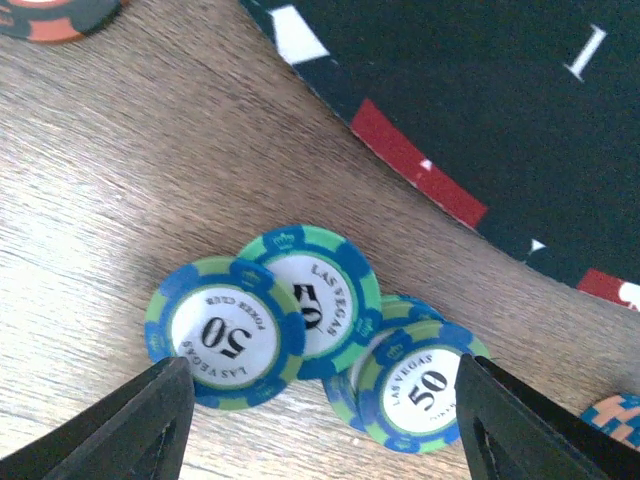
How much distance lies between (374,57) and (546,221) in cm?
6.6

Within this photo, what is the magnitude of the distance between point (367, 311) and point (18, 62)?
0.094 m

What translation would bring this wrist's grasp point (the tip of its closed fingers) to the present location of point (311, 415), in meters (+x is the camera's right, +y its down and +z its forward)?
(-0.003, 0.016, 0.017)

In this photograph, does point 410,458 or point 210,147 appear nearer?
point 210,147

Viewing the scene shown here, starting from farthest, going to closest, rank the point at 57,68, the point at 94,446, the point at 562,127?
the point at 562,127
the point at 57,68
the point at 94,446

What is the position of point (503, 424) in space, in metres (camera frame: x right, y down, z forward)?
(0.034, 0.034, 0.071)

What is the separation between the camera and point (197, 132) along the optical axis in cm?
9.0

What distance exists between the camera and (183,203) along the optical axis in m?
0.093

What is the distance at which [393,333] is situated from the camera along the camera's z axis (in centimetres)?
10.0

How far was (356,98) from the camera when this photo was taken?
0.093 m

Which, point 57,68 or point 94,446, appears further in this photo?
point 57,68

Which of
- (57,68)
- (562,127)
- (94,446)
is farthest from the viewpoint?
(562,127)

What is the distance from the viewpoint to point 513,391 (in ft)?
0.234

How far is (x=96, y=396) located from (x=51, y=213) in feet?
0.158

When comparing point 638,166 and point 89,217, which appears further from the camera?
point 638,166

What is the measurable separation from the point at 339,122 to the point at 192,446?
0.316ft

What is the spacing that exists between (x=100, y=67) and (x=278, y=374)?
0.263 ft

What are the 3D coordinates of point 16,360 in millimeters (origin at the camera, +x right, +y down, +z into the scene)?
(-74, 29, 94)

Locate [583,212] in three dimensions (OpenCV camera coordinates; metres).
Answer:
(0.077, -0.008, 0.111)

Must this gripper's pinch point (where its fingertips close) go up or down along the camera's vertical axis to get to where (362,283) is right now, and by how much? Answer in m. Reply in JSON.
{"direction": "up", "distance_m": 0.024}

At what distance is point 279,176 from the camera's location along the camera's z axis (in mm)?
96

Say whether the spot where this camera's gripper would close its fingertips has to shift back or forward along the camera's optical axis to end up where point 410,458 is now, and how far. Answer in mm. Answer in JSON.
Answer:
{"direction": "forward", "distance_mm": 28}

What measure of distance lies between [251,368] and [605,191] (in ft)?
0.360

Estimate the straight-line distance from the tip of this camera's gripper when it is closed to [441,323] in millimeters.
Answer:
33

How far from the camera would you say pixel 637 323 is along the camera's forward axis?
128 millimetres

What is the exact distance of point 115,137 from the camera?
0.287 ft

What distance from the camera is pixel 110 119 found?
0.284 feet
